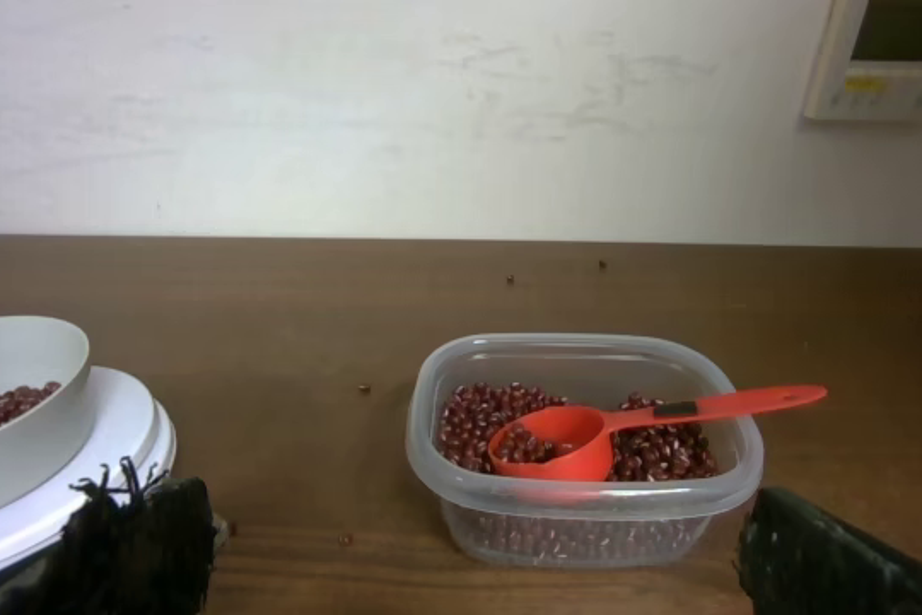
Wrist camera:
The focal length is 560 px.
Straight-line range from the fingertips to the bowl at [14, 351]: 13.1 inches.
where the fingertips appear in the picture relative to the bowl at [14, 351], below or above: Below.
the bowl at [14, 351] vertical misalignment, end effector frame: 3.0 inches down.
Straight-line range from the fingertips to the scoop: 7.6 inches.
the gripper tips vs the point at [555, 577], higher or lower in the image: Higher.
